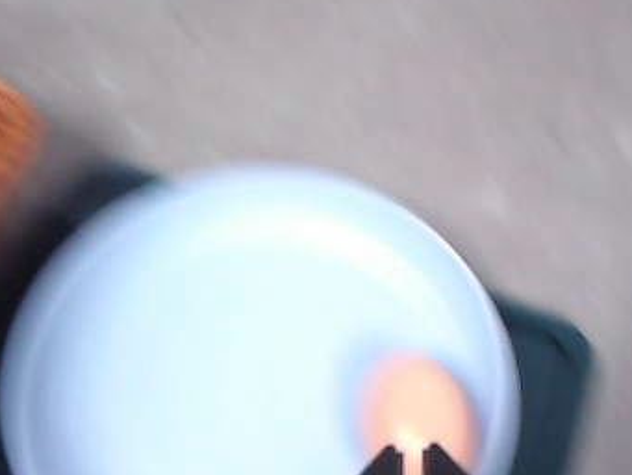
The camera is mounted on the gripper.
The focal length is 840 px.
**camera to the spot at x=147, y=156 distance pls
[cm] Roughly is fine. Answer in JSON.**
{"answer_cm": 46}

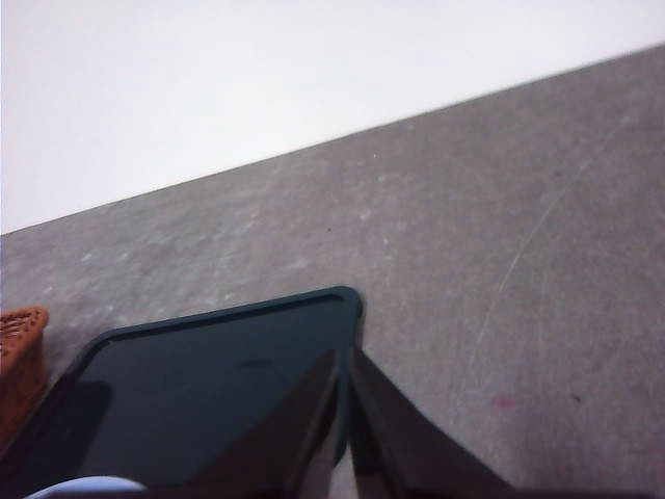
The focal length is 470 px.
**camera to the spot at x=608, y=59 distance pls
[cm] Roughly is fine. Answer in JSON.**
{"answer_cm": 64}

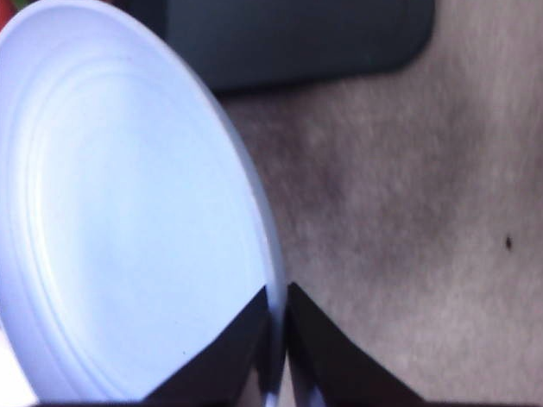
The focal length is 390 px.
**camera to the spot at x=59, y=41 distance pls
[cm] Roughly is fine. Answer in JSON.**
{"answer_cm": 15}

